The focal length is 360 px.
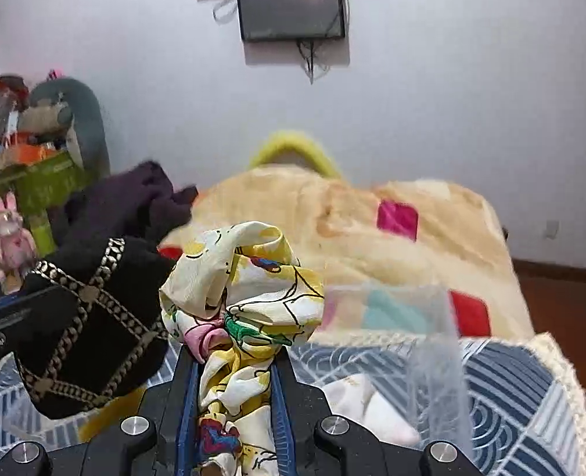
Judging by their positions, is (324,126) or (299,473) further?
(324,126)

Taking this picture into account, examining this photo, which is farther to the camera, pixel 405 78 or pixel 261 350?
pixel 405 78

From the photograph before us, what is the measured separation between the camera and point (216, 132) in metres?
1.507

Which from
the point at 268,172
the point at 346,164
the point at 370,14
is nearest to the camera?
the point at 268,172

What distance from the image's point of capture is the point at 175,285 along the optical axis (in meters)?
0.111

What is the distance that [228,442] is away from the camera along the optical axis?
87mm

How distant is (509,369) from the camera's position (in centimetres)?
22.6

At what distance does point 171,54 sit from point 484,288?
1.461m

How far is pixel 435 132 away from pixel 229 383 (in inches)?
58.37

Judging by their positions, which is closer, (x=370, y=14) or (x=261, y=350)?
(x=261, y=350)

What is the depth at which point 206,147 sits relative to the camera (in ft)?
5.070

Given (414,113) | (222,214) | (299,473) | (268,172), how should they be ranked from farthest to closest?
(414,113)
(268,172)
(222,214)
(299,473)

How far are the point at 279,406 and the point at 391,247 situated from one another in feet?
1.823

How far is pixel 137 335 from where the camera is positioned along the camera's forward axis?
0.517 ft

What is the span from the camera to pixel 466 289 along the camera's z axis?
0.538 metres

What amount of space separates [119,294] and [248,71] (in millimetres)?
1413

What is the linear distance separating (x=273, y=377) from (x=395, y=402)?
171mm

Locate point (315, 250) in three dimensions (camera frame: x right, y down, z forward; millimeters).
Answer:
(39, 21, 631)

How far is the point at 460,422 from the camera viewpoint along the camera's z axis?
0.138m

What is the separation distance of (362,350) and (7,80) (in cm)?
203.2

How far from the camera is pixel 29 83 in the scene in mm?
1453

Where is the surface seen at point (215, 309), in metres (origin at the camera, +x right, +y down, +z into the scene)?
(-0.024, 0.022, 0.109)

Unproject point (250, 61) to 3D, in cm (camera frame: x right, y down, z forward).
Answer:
(-14.8, -72.8, 134.2)
